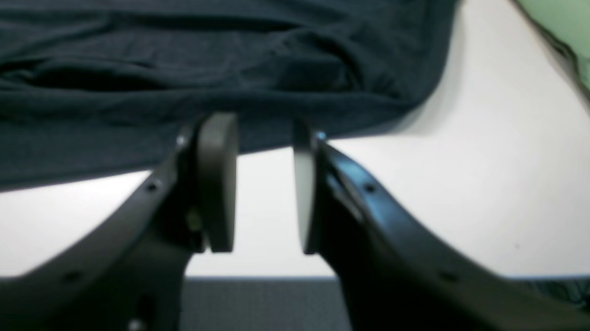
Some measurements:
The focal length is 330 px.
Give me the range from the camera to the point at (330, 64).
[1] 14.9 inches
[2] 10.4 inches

2

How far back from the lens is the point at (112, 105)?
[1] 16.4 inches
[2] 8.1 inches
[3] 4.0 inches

2

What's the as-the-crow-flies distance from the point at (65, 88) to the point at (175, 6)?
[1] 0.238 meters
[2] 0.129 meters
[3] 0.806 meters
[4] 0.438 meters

2

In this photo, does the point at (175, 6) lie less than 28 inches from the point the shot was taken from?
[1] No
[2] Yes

2

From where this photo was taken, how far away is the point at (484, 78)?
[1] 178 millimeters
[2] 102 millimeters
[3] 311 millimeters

3

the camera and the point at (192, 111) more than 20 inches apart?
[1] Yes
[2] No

2

